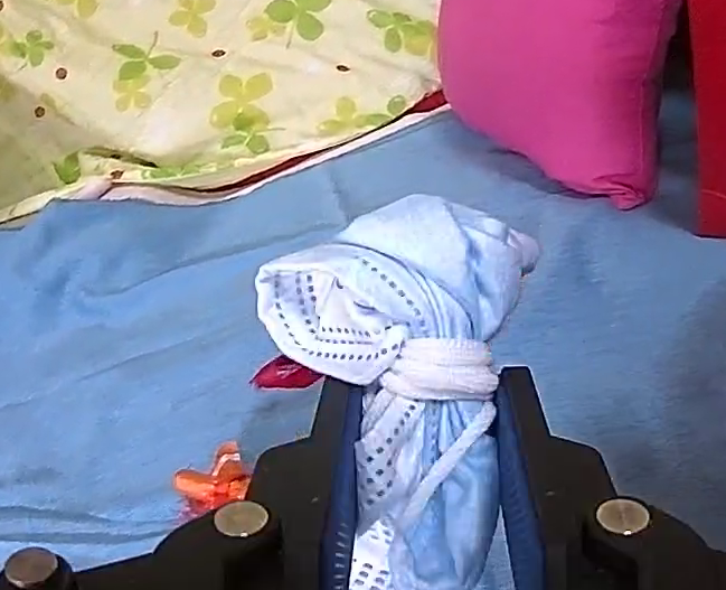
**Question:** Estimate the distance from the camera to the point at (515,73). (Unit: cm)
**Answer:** 57.5 centimetres

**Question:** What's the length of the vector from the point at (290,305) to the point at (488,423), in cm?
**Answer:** 4.2 centimetres

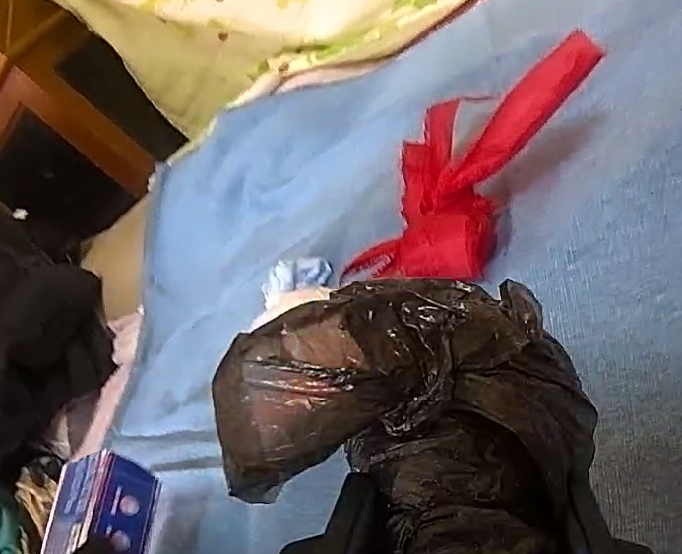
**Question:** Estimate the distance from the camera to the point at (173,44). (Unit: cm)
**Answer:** 106.1 centimetres

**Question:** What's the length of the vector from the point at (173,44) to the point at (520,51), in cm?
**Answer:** 82.0 centimetres

